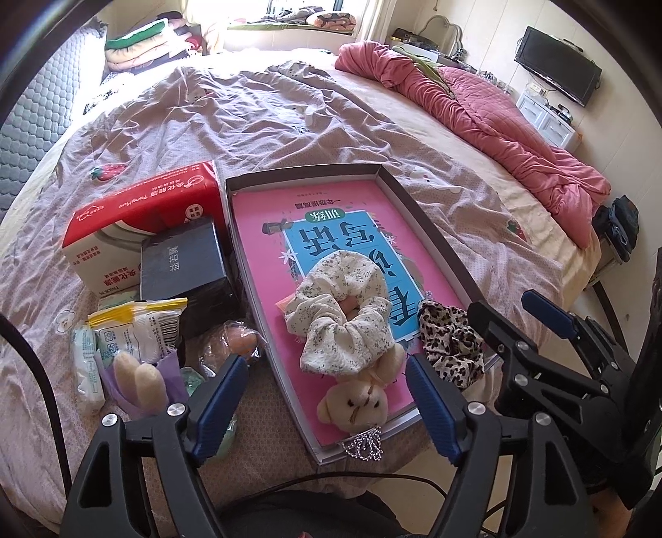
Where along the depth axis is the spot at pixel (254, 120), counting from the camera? Approximately 16.9 inches.
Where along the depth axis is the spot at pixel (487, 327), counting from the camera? Approximately 5.2 inches.
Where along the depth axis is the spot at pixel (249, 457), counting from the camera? Approximately 6.6 inches.
